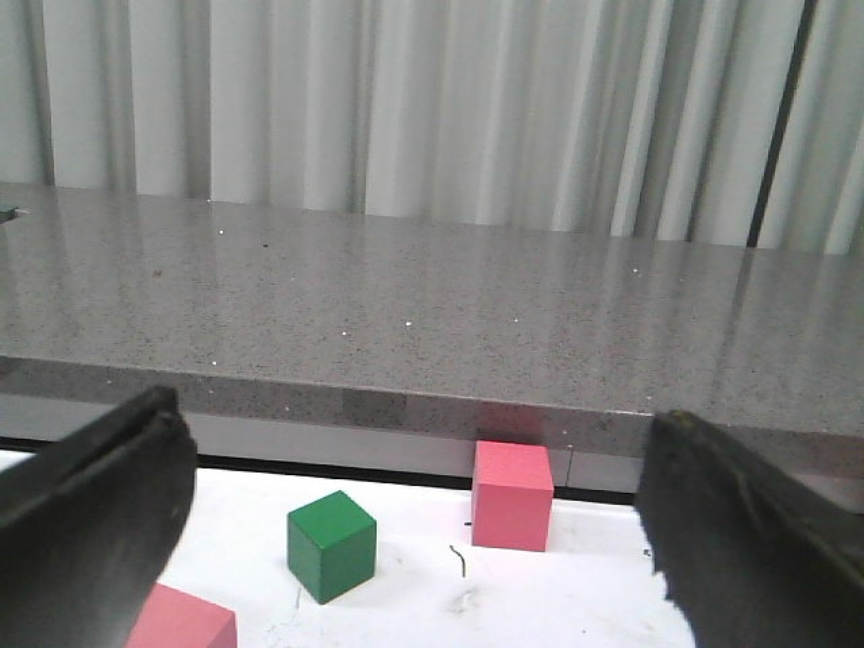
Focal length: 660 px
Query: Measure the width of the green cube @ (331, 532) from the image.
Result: About 7.5 centimeters.
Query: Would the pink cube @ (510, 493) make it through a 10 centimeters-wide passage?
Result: Yes.
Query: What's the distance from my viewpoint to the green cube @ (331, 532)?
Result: About 47.0 centimeters.
